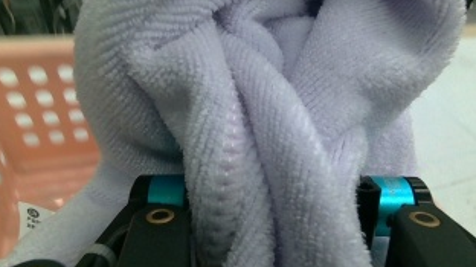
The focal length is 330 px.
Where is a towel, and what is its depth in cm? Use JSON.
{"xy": [257, 67], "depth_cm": 7.2}
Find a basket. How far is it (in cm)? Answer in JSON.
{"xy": [6, 150], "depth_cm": 21.0}
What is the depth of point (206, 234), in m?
0.070
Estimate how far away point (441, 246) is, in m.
0.063
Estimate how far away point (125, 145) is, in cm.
8.8
